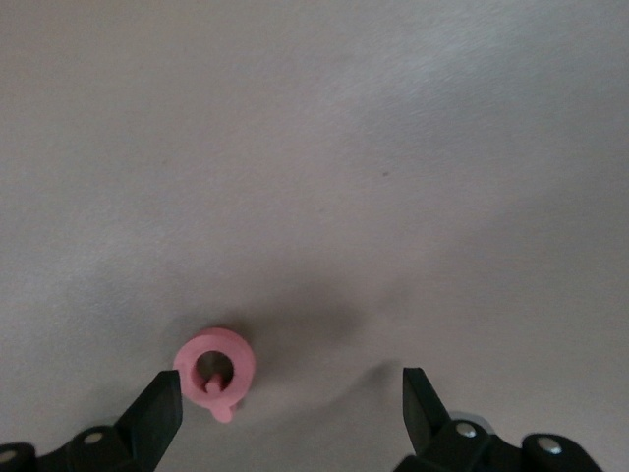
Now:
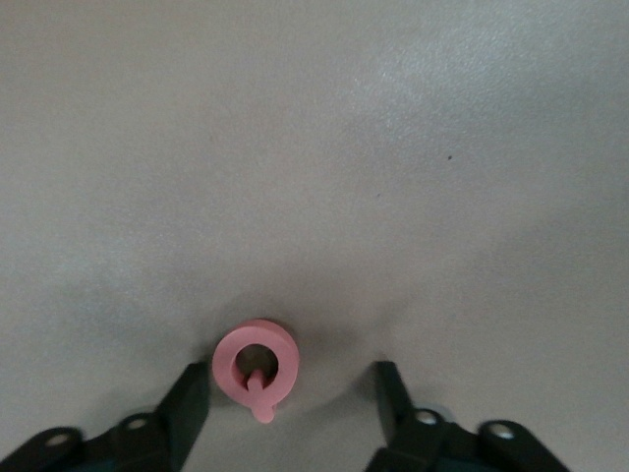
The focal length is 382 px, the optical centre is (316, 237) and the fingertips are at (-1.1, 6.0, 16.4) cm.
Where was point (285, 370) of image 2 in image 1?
[240, 374]
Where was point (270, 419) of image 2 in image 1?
[229, 419]
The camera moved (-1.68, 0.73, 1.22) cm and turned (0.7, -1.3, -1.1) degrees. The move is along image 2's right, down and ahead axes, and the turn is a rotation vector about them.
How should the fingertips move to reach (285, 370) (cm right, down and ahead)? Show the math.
Match in image 1: (240, 374)
Lens distortion: small
Without the rotation = (240, 374) rotated by (-0.7, 1.3, 1.1) degrees = (246, 377)
Parallax in x = 246 − 285 = -39 px
Pixels from centre = 246 − 316 = -70 px
Depth = (focal length × move right − pixels from centre × move ahead) / parallax = (382 × (-1.68) − (-70) × 1.22) / (-39) = (-641.76 − (-85.4)) / (-39) = -556.36 / (-39) = 14.3 cm
Right of the camera = (x − centre x) × depth / focal length = (285 − 316) × 14.3 / 382 = -1.2 cm
Down from the camera = (y − centre y) × depth / focal length = (370 − 237) × 14.3 / 382 = 5.0 cm
From the fingertips = (right, down, depth) − fingertips = (-1.2, 5.0, 14.3) − (-1.1, 6.0, 16.4) = (-0.1, -1.0, -2.1) cm
Between the fingers? maybe
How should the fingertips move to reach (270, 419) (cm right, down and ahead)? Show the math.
Match in image 1: (229, 419)
Lens distortion: small
Without the rotation = (229, 419) rotated by (-0.7, 1.3, 1.1) degrees = (234, 422)
Parallax in x = 234 − 270 = -36 px
Pixels from centre = 234 − 316 = -82 px
Depth = (focal length × move right − pixels from centre × move ahead) / parallax = (382 × (-1.68) − (-82) × 1.22) / (-36) = (-641.76 − (-100.04)) / (-36) = -541.72 / (-36) = 15.0 cm
Right of the camera = (x − centre x) × depth / focal length = (270 − 316) × 15.0 / 382 = -1.8 cm
Down from the camera = (y − centre y) × depth / focal length = (419 − 237) × 15.0 / 382 = 7.1 cm
From the fingertips = (right, down, depth) − fingertips = (-1.8, 7.1, 15.0) − (-1.1, 6.0, 16.4) = (-0.7, 1.1, -1.4) cm
Between the fingers? maybe
